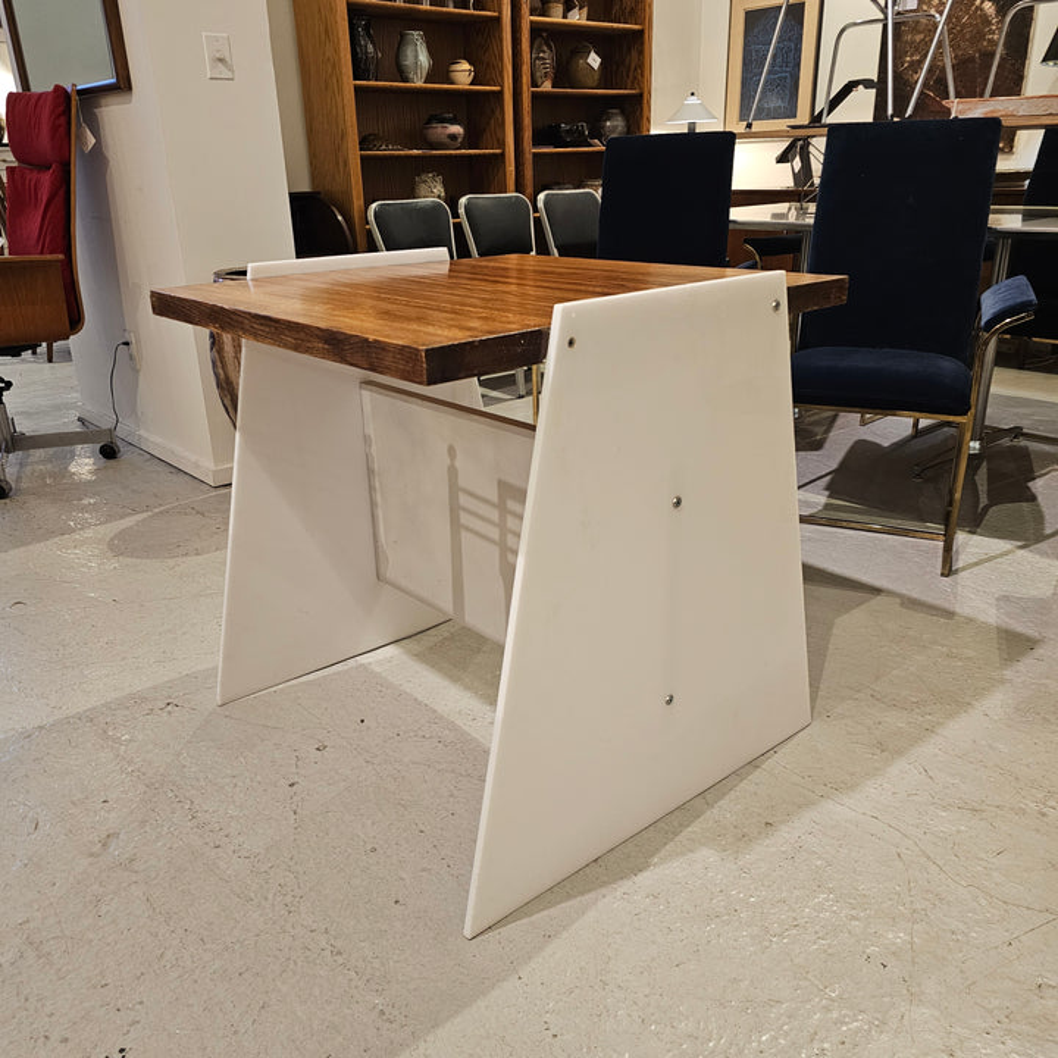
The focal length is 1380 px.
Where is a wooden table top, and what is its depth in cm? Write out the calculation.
Position in the image: (434, 307)
Edge pixels: (157, 313), (845, 290)
Span in the image = √((845 − 157)² + (313 − 290)²) = 688 px
Physical span ≈ 94.0 cm
Depth = focal length × physical span ÷ span in the image = 1380 × 94.0 ÷ 688 = 188.5 cm
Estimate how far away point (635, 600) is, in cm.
188.9
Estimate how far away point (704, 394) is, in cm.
188.6
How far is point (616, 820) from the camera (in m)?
1.941
